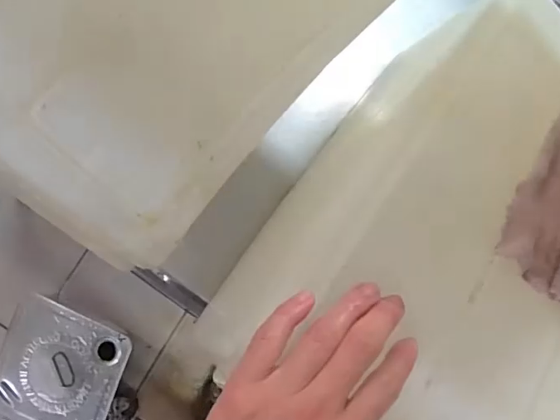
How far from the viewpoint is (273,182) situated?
0.521 m

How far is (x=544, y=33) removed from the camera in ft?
1.329

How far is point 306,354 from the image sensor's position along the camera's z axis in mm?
259

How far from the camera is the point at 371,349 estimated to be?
261 mm

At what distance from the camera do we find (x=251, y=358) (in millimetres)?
259

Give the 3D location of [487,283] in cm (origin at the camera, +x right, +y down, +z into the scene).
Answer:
(14.4, 4.9, 33.3)

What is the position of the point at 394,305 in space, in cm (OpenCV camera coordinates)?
(6.6, 5.5, 28.3)

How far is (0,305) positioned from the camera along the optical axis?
1.084 metres

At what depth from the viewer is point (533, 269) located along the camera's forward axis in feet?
1.144

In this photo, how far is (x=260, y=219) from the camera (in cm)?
50.9

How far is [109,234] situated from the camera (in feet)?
0.862

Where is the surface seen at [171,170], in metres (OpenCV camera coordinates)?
(-0.059, -0.023, 0.275)
